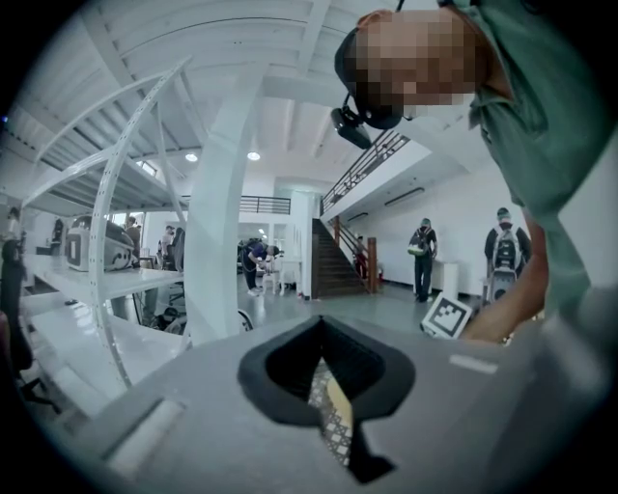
Give the depth of point (247, 278) relative to the camera.
[1] 6.3m [2] 2.9m
=> 2
What depth would a depth sensor at the camera report for point (257, 179)?
[1] 0.5m [2] 2.5m [3] 1.2m [4] 5.5m
=> 4
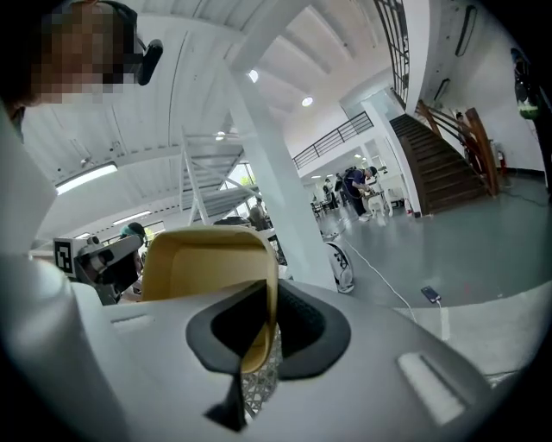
Give the depth of point (329, 132) relative to the camera.
[1] 2.9m [2] 7.8m [3] 4.8m
=> 3
What depth would a depth sensor at the camera report for point (350, 216)?
[1] 0.9m [2] 0.5m [3] 3.3m [4] 1.8m
=> 3
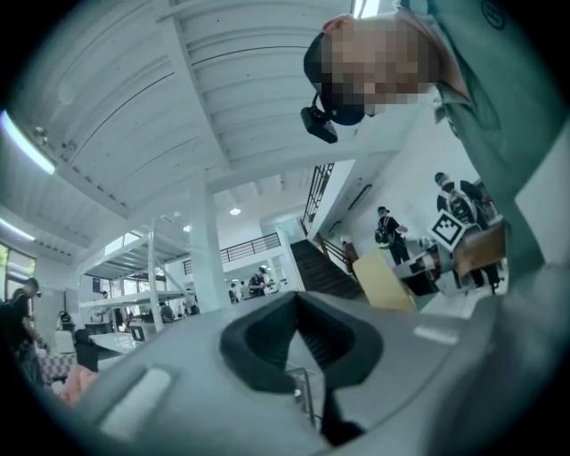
Give the depth of point (409, 193) relative to the camera.
[1] 2.2m [2] 3.5m
=> 1
What depth would a depth sensor at the camera report for point (380, 142)?
[1] 3.3m [2] 1.8m
=> 2
